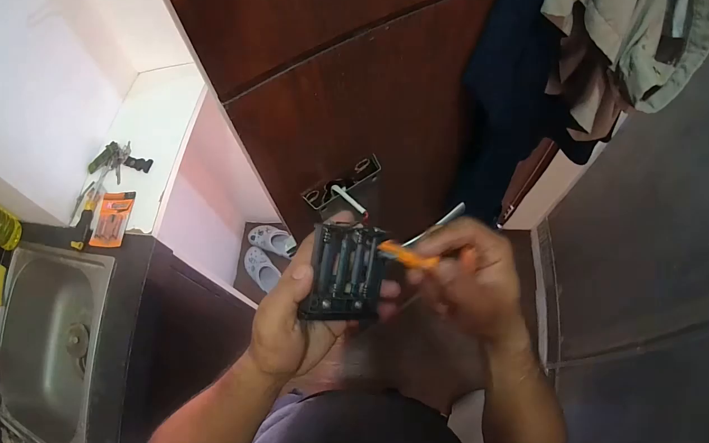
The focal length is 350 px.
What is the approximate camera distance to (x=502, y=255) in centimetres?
24.6

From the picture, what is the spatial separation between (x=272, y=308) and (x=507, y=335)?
0.187 m

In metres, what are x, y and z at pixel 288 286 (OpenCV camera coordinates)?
(-0.047, 0.048, 0.248)

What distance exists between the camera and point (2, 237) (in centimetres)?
45.6

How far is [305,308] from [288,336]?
2.5 cm

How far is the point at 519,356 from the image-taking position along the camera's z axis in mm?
266

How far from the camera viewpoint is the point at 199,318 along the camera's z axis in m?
0.695

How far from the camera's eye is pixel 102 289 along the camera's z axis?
0.466m

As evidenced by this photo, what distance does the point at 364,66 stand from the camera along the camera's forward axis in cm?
21.6

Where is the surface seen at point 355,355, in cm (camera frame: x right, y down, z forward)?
(1.2, 48.4, 118.2)

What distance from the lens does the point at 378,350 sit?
3.856 feet

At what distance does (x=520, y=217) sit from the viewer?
4.384ft

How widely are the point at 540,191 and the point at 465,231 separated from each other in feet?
4.054

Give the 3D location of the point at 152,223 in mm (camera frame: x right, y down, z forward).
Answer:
(-338, 6, 509)

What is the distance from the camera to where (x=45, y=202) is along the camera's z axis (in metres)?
0.493
